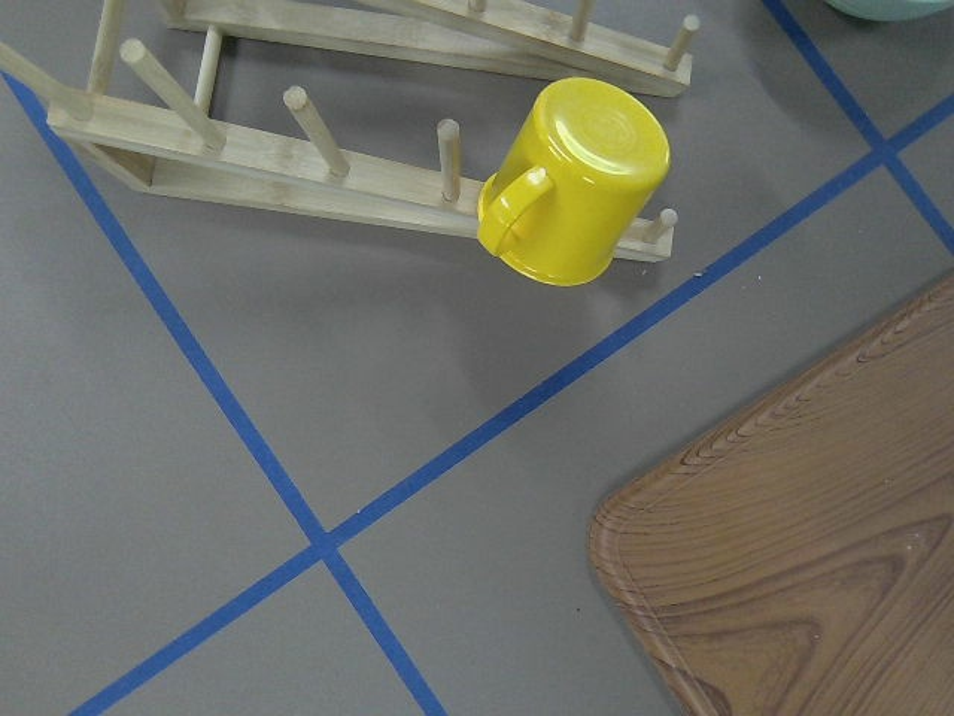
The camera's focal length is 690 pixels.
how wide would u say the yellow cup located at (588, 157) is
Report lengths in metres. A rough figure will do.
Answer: 0.06 metres.
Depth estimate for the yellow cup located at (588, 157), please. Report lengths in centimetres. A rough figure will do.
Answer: 29 centimetres.
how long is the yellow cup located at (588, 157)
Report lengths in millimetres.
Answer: 93 millimetres.
